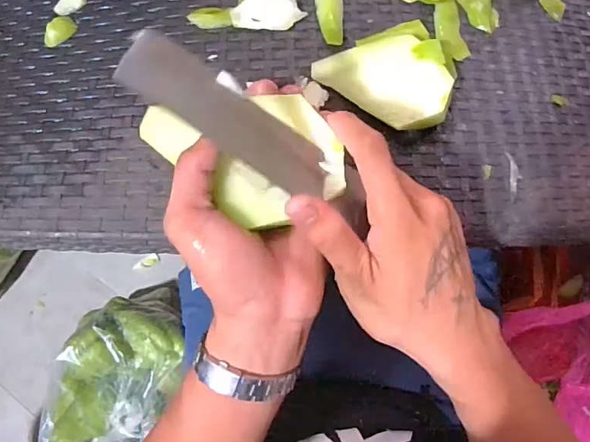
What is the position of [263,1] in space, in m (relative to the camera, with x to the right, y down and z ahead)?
(-0.026, -0.196, 0.390)

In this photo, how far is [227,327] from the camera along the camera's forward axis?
0.26m

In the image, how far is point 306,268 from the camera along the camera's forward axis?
10.71 inches

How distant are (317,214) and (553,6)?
14.27 inches

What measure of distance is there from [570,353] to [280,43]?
2.111ft

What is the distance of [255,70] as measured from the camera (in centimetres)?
38.8

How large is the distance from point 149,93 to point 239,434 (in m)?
0.23

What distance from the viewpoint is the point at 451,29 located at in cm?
38.7

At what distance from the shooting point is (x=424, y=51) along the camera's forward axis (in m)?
0.36

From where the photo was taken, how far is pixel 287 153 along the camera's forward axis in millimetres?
256

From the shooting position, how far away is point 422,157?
0.38 metres

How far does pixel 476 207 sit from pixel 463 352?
0.14 m

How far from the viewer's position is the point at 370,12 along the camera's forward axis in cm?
40.1

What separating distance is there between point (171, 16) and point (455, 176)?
28.9 cm

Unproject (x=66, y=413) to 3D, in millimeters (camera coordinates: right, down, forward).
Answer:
(-315, 280, 575)

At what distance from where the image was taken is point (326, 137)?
10.93 inches

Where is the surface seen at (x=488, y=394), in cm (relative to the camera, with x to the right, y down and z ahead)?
(12.6, 11.3, 27.3)

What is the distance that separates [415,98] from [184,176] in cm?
19.5
